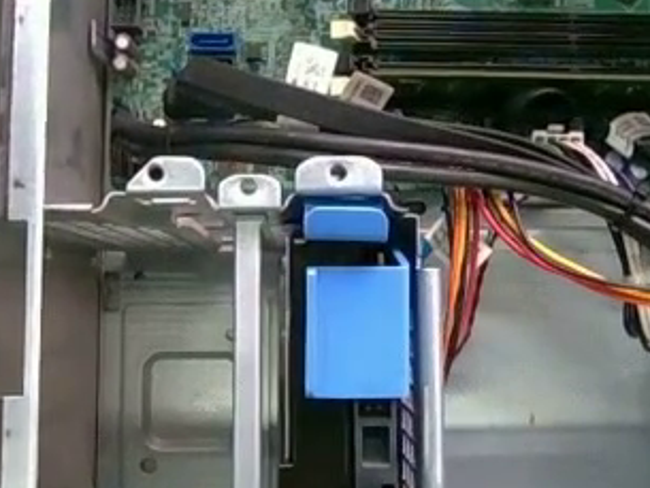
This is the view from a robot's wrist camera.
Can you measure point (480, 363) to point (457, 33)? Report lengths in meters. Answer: 0.12 m
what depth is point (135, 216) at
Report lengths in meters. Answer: 0.20 m
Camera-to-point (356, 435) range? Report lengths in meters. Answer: 0.17 m
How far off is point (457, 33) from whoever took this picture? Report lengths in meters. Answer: 0.31 m
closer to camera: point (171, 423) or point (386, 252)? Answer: point (386, 252)
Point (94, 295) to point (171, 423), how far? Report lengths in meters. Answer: 0.06 m
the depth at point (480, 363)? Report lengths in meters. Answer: 0.32 m
